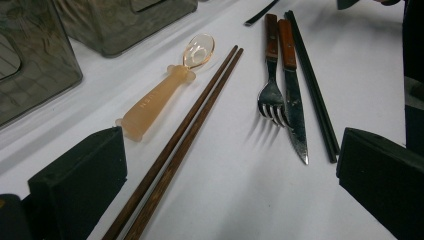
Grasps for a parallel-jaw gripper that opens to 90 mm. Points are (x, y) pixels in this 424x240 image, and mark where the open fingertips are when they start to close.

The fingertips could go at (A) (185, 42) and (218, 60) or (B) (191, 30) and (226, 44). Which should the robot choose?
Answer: A

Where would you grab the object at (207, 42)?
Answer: [[179, 44], [223, 58]]

